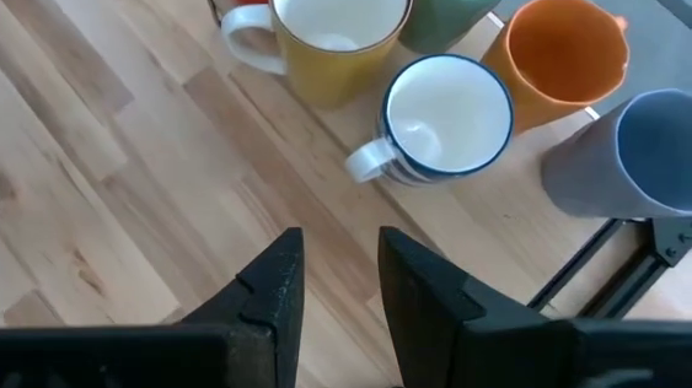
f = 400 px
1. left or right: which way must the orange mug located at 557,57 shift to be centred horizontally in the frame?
Left
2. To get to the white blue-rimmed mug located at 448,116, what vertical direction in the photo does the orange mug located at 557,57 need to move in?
Down
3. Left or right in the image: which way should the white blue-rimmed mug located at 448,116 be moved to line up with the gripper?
Left
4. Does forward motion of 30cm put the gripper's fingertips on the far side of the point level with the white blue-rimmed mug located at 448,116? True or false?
True
